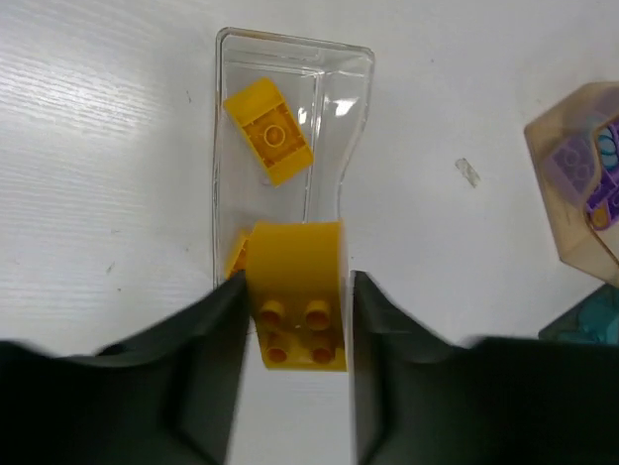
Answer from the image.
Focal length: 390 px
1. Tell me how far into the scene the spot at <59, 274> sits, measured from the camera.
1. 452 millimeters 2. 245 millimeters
2
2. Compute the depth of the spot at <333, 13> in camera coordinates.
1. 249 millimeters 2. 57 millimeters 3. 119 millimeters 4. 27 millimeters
1
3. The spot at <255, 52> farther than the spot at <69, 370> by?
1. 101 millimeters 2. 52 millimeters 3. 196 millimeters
3
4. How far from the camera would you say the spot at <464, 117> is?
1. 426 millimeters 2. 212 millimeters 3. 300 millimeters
3
